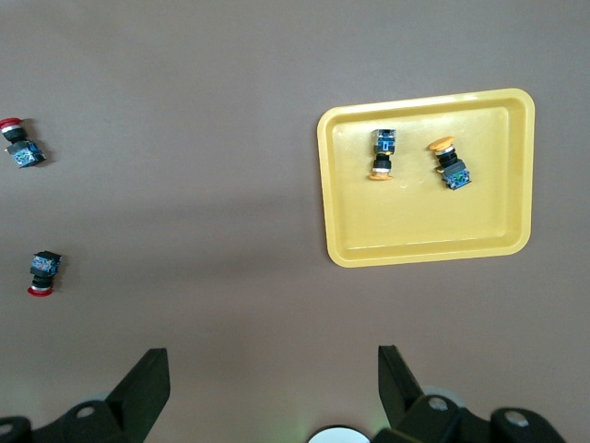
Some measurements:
The yellow tray at <479, 221> is at a depth of 0.606 metres.
The actual distance between point <555, 47> and the yellow tray at <479, 221> is close to 0.286 metres.
Point <534, 299> has a depth from the camera of 0.628 metres.
From the viewpoint of this photo, point <555, 47> is 0.540 metres away.
Point <426, 210> lies at a distance from point <159, 136> of about 0.471 metres.
From the lens, point <34, 101> is about 0.604 metres away.
